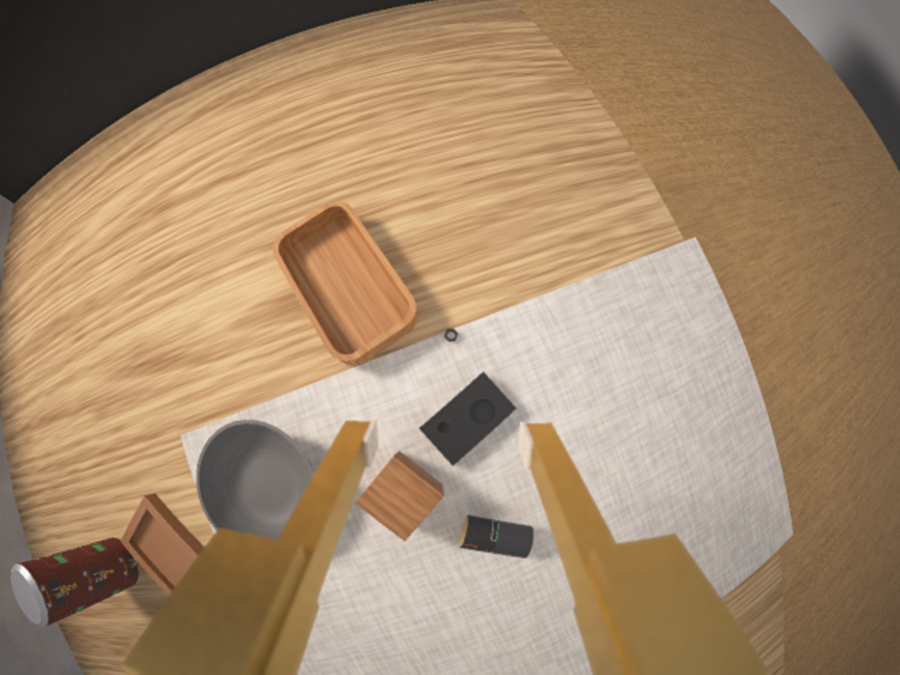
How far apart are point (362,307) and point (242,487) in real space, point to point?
178 millimeters
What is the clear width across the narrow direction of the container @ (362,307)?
64 millimeters
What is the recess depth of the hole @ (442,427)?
4 millimeters
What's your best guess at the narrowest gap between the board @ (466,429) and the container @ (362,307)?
61 millimeters
